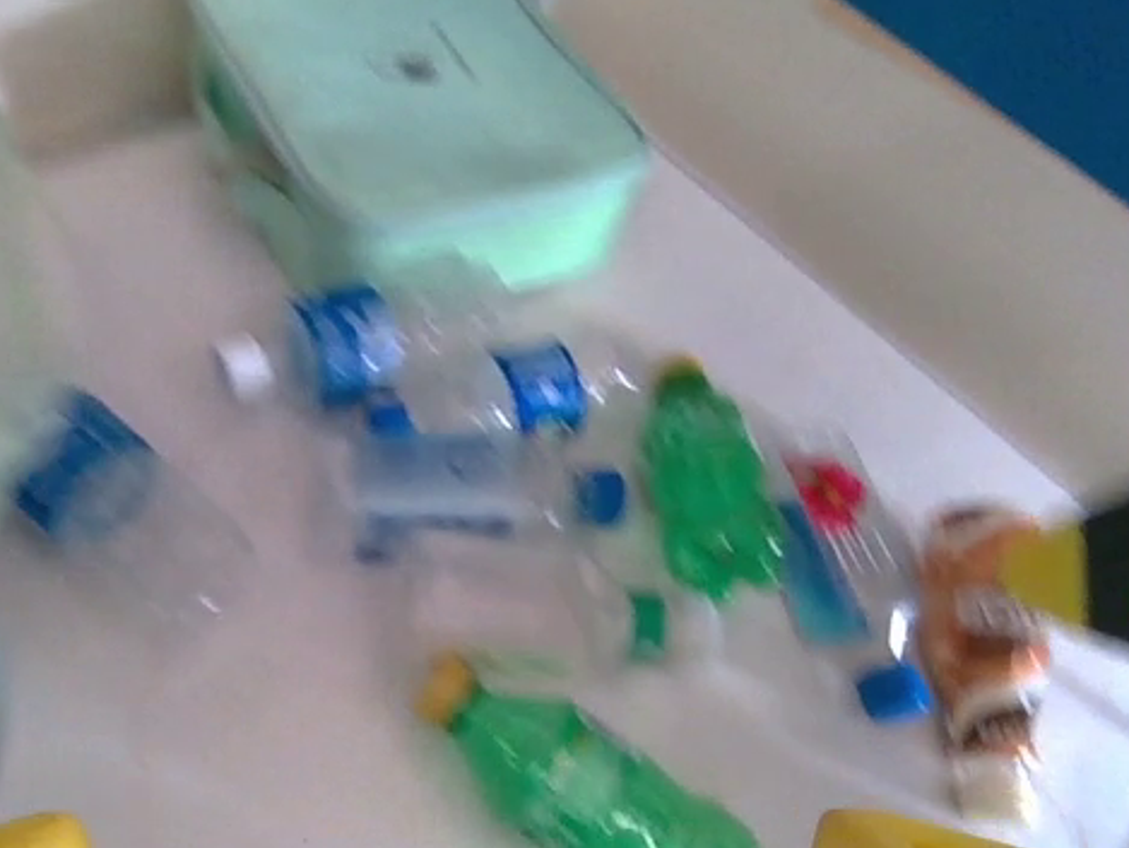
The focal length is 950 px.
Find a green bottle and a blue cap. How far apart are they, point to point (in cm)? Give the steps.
Green bottle: pixel (554, 774), depth ~ 38.8 cm
Blue cap: pixel (896, 692), depth ~ 46.1 cm
Offset in the image plane ~ 17.8 cm
Depth offset = 46.1 - 38.8 = 7.3 cm
Total distance = sqrt(offset in the image plane**2 + depth offset**2) = sqrt(17.8**2 + 7.3**2) = 19.2 cm
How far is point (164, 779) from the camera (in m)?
0.415
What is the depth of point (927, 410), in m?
0.628
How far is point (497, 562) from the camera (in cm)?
44.3
